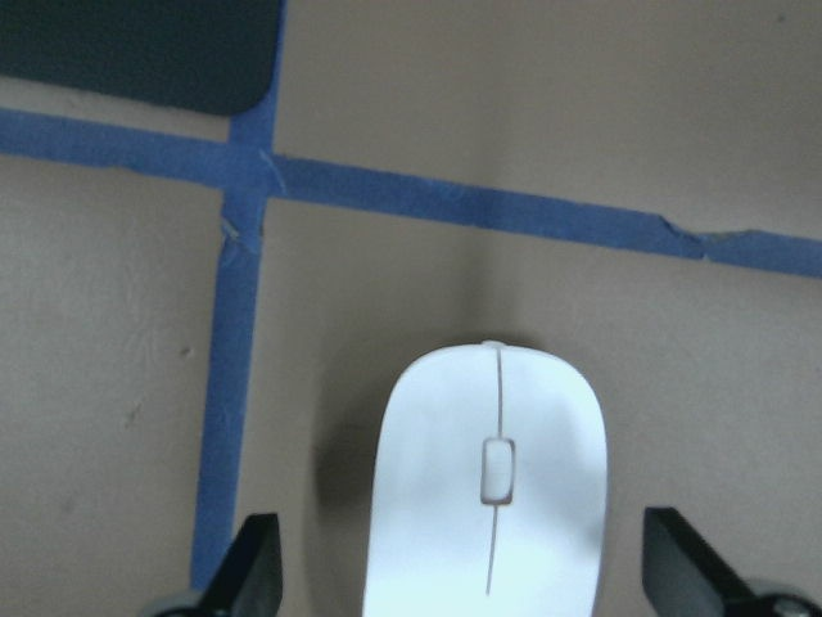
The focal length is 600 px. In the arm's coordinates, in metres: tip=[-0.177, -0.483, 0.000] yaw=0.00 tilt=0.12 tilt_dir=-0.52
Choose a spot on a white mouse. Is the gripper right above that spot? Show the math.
White mouse: at (486, 489)
Where the gripper would land: (457, 523)
Gap right in the picture ≈ 0.004 m
Gap up in the picture ≈ 0.018 m
Picture right, in the arm's axes = (cos(yaw), sin(yaw)) = (cos(0.00), sin(0.00)) = (1.000, 0.000)
Picture up, in the arm's axes = (-sin(yaw), cos(yaw)) = (0.000, 1.000)
Move = gap right · picture right + gap up · picture up = 0.004 · (1.000, 0.000) + 0.018 · (0.000, 1.000) = (0.004, 0.018) m
New position = tip + move = (-0.177, -0.483) + (0.004, 0.018) = (-0.173, -0.465) m
Length of the move = √(0.004² + 0.018²) = 0.018 m
Lined up (within 0.02 m)? 0.018 < 0.02, so yes
